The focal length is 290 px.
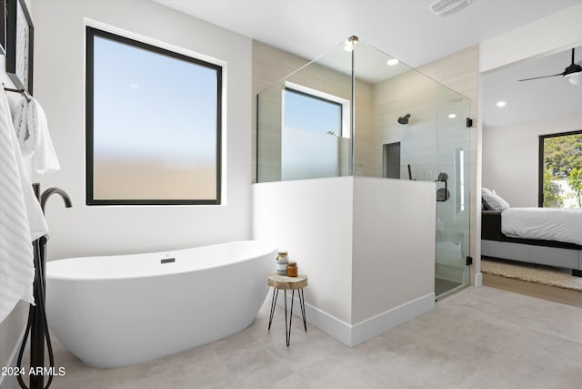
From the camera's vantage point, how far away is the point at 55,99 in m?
2.10

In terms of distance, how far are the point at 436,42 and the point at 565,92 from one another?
3.04 m

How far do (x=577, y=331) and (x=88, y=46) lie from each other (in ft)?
14.1

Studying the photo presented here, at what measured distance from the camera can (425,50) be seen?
3223mm

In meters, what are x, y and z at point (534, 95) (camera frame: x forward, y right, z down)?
(4.64, 3.86, -1.57)

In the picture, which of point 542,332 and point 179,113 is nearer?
point 542,332

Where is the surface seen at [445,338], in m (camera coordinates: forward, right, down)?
(2.04, 1.07, 1.00)

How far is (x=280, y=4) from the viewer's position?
2473mm

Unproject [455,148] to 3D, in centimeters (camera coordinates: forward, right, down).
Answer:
(296, 166, -47)

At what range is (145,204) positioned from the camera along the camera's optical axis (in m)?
2.56

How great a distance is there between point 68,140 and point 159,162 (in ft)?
2.28

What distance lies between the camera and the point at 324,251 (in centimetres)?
216

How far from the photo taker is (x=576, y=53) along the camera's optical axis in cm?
325

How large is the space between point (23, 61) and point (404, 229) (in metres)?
2.81

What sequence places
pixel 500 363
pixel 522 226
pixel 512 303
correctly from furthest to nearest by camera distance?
pixel 522 226, pixel 512 303, pixel 500 363

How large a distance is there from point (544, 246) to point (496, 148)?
3.40 m

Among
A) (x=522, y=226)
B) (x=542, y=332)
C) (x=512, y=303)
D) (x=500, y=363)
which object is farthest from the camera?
(x=522, y=226)

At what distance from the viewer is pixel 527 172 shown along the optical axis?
19.9 feet

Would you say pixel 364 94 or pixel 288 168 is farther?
pixel 288 168

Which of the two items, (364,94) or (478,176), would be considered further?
(478,176)

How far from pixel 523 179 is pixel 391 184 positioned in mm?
5665

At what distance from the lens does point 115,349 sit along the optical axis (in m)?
1.62

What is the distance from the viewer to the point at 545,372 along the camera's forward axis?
5.45ft
